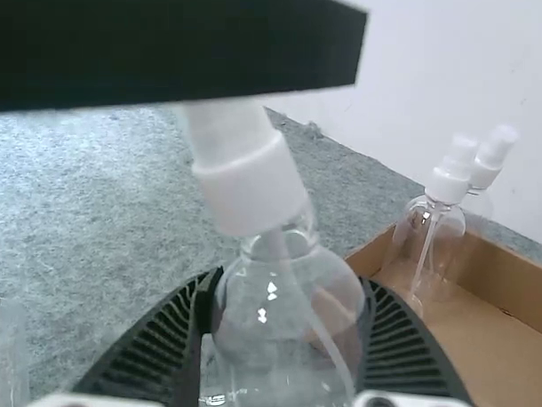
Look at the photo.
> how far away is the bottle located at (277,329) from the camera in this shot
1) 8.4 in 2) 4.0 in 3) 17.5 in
2
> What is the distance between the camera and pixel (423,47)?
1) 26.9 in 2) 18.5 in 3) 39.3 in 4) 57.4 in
2
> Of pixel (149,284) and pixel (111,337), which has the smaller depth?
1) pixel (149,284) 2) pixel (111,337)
2
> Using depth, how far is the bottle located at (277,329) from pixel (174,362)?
1.0 in
